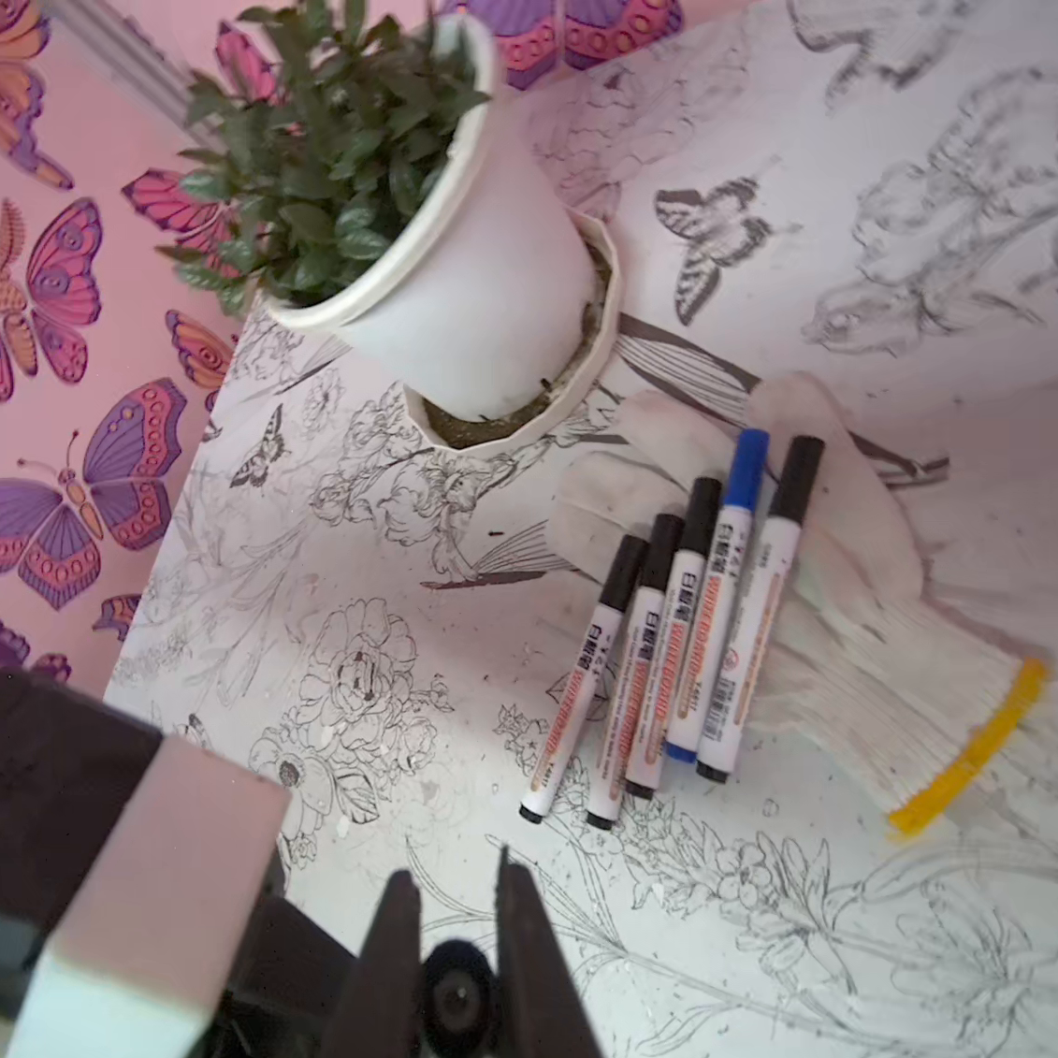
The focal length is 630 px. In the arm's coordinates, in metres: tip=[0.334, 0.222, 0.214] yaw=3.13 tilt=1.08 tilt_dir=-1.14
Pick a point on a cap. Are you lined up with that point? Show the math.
Cap: at (456, 992)
Going straight down, the gripper lands at: (796, 896)
Gap right in the image ≈ 0.007 m (measured parallel to the ground, though from here the point appears left of the landing spot)
Gap up in the image ≈ -0.009 m
Image right, in the arm's axes = (cos(yaw), sin(yaw)) = (cos(3.13), sin(3.13)) = (-1.000, 0.012)
Image up, in the arm's axes = (-sin(yaw), cos(yaw)) = (-0.012, -1.000)
Move = gap right × image right + gap up × image up = 0.007 × (-1.000, 0.012) + (-0.009) × (-0.012, -1.000) = (-0.007, 0.009) m
Goal = tip + move = (0.334, 0.222) + (-0.007, 0.009) = (0.327, 0.231) m
Distance to move = √((-0.007)² + 0.009²) = 0.011 m
Lined up (within 0.02 m)? 0.011 < 0.02, so yes
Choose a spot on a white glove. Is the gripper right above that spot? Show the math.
White glove: at (915, 661)
Going straight down, the gripper lands at: (796, 896)
Gap right in the image ≈ 0.058 m
Gap up in the image ≈ 0.072 m
Image right, in the arm's axes = (cos(yaw), sin(yaw)) = (cos(3.13), sin(3.13)) = (-1.000, 0.012)
Image up, in the arm's axes = (-sin(yaw), cos(yaw)) = (-0.012, -1.000)
Move = gap right × image right + gap up × image up = 0.058 × (-1.000, 0.012) + 0.072 × (-0.012, -1.000) = (-0.059, -0.071) m
Goal = tip + move = (0.334, 0.222) + (-0.059, -0.071) = (0.275, 0.151) m
Distance to move = √((-0.059)² + (-0.071)²) = 0.092 m
Lined up (within 0.02 m)? 0.092 ≥ 0.02, so no
